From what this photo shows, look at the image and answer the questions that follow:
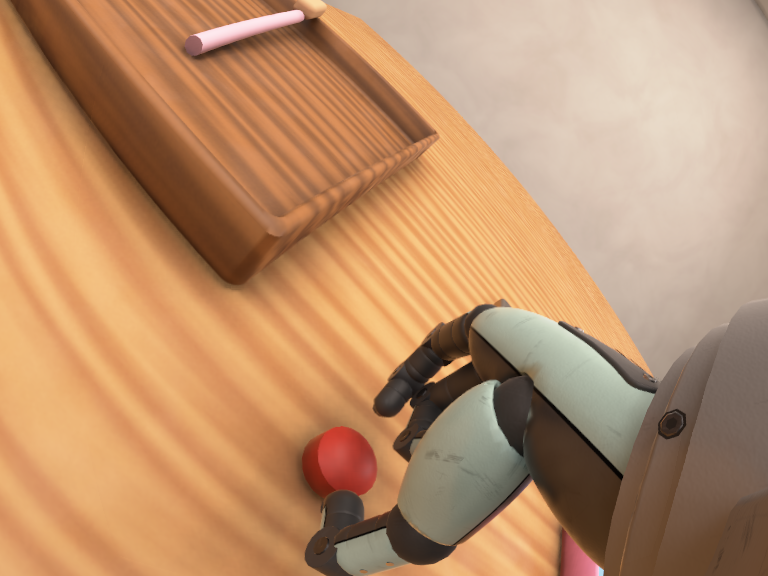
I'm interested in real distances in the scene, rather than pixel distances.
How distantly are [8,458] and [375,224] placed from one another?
25.8 cm

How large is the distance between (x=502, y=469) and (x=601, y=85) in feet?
7.351

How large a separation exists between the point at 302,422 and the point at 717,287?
2771 millimetres

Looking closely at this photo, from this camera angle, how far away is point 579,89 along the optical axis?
1720 mm

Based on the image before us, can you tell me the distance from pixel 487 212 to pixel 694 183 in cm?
203.9

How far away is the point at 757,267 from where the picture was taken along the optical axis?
5.661 ft

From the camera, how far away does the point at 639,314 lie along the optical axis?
2155mm

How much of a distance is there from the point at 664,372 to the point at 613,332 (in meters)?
2.036

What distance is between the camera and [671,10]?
132.1 cm

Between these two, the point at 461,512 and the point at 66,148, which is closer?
the point at 461,512

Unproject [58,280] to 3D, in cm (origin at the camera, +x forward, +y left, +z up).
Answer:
(10.4, 11.3, 0.3)

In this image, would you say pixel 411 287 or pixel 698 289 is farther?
pixel 698 289

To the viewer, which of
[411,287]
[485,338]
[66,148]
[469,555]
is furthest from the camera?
[411,287]

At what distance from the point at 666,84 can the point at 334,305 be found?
7.549 ft

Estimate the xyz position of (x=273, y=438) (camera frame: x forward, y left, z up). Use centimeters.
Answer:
(13.6, 4.1, -5.6)

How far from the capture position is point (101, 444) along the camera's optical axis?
9.1 centimetres

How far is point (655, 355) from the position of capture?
2232 mm

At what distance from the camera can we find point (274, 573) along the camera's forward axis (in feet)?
0.340

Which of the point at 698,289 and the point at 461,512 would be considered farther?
the point at 698,289

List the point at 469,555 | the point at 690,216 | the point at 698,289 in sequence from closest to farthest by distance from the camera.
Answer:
1. the point at 469,555
2. the point at 690,216
3. the point at 698,289

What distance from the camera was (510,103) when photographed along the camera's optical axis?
6.158ft

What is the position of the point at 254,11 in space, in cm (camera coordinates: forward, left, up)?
(36.7, 15.2, 32.4)

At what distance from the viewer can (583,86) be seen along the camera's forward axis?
170.6 centimetres
